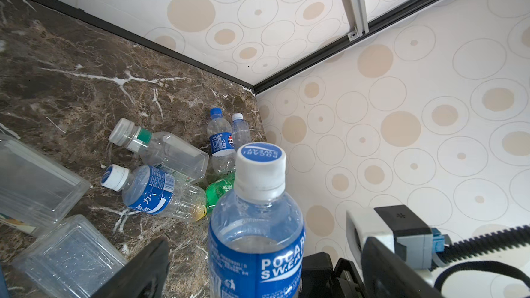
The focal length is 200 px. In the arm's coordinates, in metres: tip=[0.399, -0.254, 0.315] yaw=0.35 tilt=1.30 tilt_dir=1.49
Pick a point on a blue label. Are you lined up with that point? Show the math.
Blue label: at (255, 280)
Spot straight below the gripper: (59, 271)
Error right in the image: about 0.020 m
Error up in the image: about -0.010 m
Image right, in the arm's axes = (cos(yaw), sin(yaw)) = (cos(0.35), sin(0.35)) = (0.939, 0.343)
Image up, in the arm's axes = (-sin(yaw), cos(yaw)) = (-0.343, 0.939)
Move = error right * image right + error up * image up = 0.020 * (0.939, 0.343) + (-0.010) * (-0.343, 0.939) = (0.022, -0.003) m
New position = tip + move = (0.399, -0.254) + (0.022, -0.003) = (0.421, -0.257) m
Distance to move = sqrt(0.022^2 + (-0.003)^2) = 0.022 m
Lined up (within 0.02 m)? 0.022 >= 0.02, so no
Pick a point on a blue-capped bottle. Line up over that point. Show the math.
Blue-capped bottle: at (257, 220)
Spot straight below the gripper: (59, 271)
Error right in the image: about 0.011 m
Error up in the image: about 0.016 m
Image right, in the arm's axes = (cos(yaw), sin(yaw)) = (cos(0.35), sin(0.35)) = (0.939, 0.343)
Image up, in the arm's axes = (-sin(yaw), cos(yaw)) = (-0.343, 0.939)
Move = error right * image right + error up * image up = 0.011 * (0.939, 0.343) + 0.016 * (-0.343, 0.939) = (0.005, 0.019) m
New position = tip + move = (0.399, -0.254) + (0.005, 0.019) = (0.404, -0.235) m
Distance to move = sqrt(0.005^2 + 0.019^2) = 0.01965 m
Lined up already (within 0.02 m)? 0.01965 < 0.02, so yes
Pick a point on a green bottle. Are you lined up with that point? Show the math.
Green bottle: at (217, 190)
Spot straight below the gripper: (59, 271)
Error right in the image: about 0.204 m
Error up in the image: about 0.141 m
Image right, in the arm's axes = (cos(yaw), sin(yaw)) = (cos(0.35), sin(0.35)) = (0.939, 0.343)
Image up, in the arm's axes = (-sin(yaw), cos(yaw)) = (-0.343, 0.939)
Move = error right * image right + error up * image up = 0.204 * (0.939, 0.343) + 0.141 * (-0.343, 0.939) = (0.143, 0.202) m
New position = tip + move = (0.399, -0.254) + (0.143, 0.202) = (0.542, -0.052) m
Distance to move = sqrt(0.143^2 + 0.202^2) = 0.247 m
Lined up (within 0.02 m)? 0.247 >= 0.02, so no
